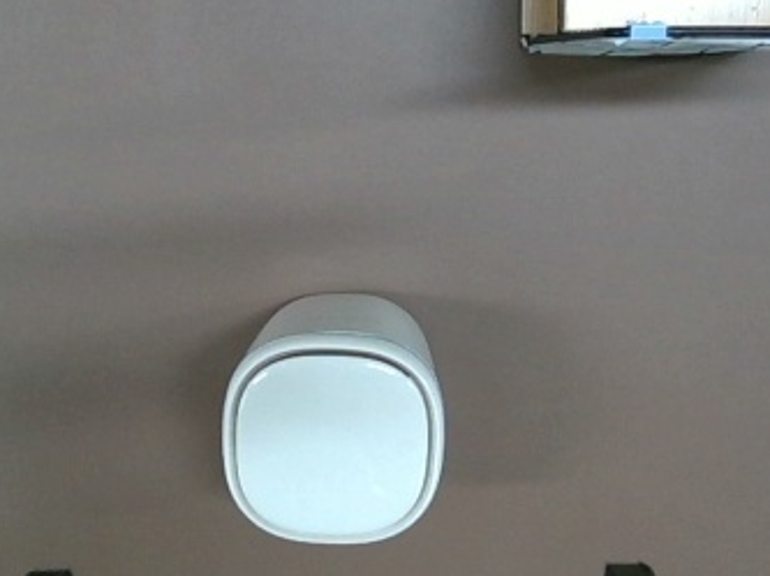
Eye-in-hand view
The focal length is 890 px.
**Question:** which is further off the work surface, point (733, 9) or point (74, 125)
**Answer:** point (733, 9)

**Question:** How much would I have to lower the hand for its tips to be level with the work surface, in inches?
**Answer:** 19.6 inches

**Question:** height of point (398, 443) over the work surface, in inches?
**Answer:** 5.5 inches

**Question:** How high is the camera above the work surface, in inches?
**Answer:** 25.1 inches

